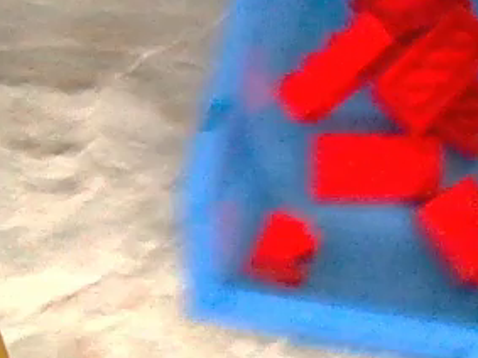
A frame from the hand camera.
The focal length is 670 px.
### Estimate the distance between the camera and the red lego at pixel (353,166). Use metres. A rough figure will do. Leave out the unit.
0.33

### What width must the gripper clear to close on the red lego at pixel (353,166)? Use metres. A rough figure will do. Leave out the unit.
0.03

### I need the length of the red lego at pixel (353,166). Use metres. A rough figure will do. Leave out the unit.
0.06

